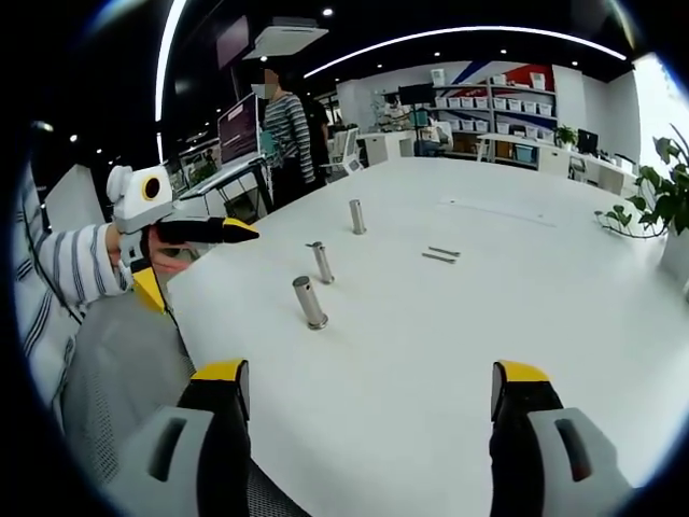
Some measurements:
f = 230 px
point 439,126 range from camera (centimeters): 378.4
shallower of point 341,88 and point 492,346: point 492,346
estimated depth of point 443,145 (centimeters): 385.5
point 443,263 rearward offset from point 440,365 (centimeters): 12.9
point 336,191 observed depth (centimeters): 72.7
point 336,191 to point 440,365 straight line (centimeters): 65.0
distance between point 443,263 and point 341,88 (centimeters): 644.0
